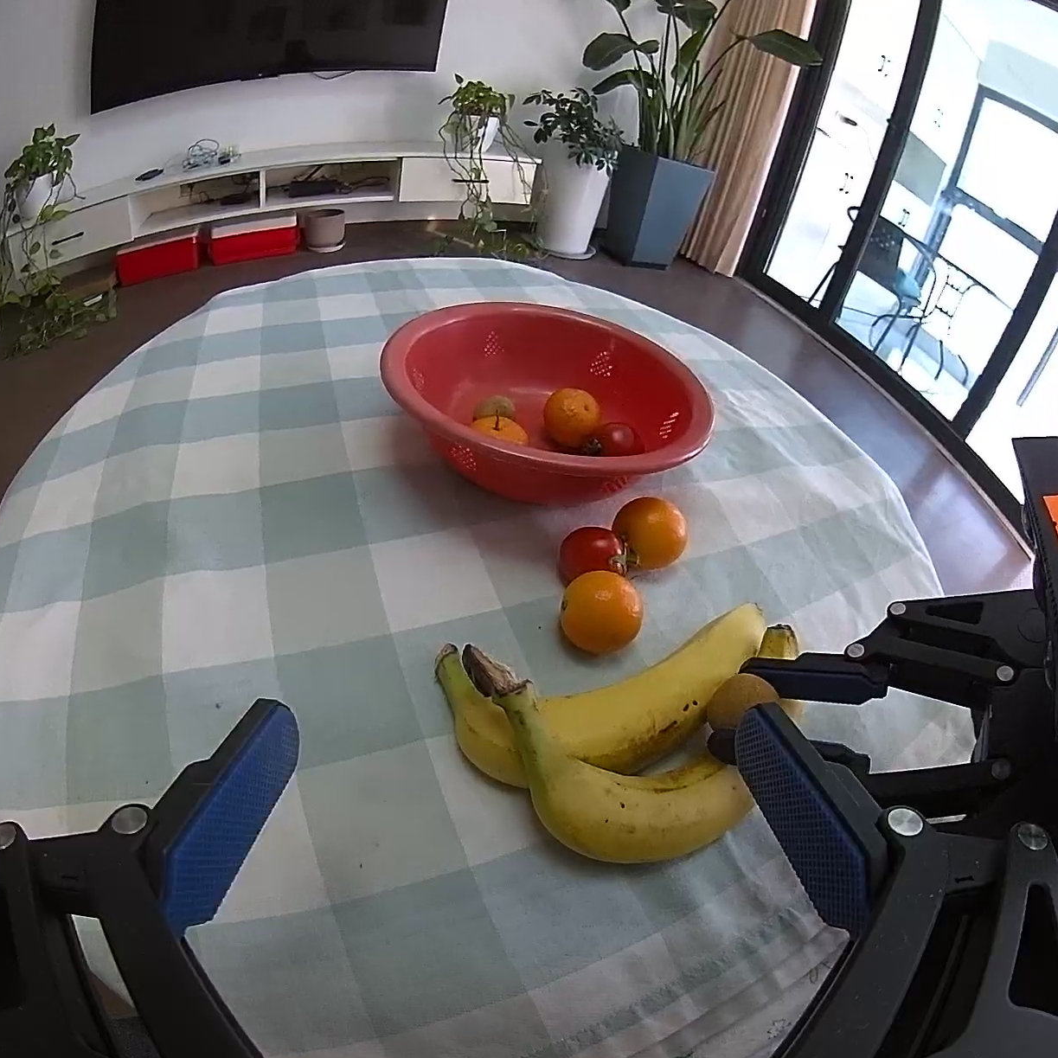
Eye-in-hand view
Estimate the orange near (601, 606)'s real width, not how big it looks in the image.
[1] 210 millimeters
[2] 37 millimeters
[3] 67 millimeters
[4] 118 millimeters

[2]

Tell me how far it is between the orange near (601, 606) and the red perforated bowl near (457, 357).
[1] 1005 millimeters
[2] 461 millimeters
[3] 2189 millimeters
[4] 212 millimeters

[4]

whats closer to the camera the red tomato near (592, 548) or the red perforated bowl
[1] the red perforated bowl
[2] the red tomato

[2]

